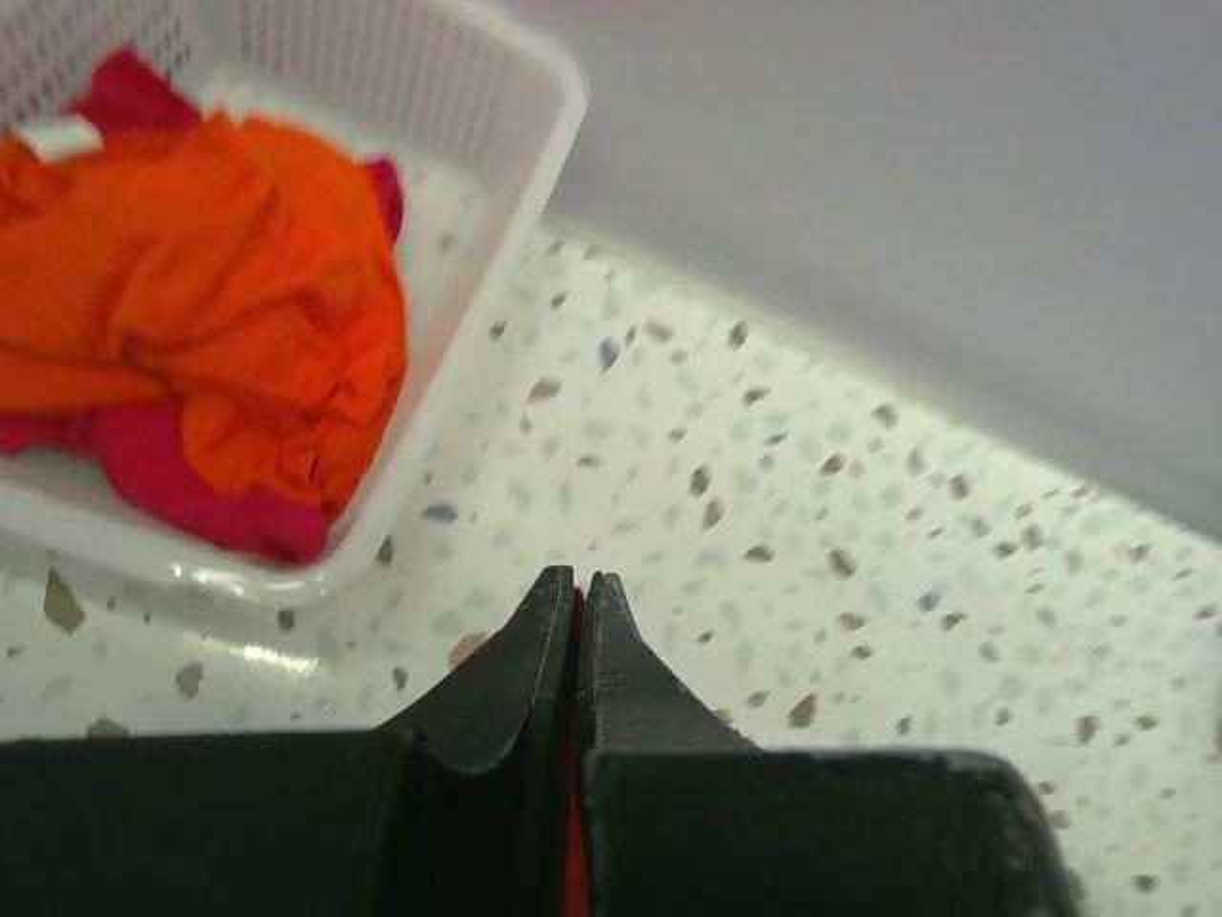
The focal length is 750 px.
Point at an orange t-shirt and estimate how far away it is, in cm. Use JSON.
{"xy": [210, 266], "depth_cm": 32.2}
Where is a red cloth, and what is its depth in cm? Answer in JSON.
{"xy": [134, 440], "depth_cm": 33.4}
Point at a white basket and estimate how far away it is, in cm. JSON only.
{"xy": [447, 86], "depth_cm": 44.8}
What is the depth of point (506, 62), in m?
0.43
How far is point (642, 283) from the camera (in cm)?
52.6
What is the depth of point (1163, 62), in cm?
35.2
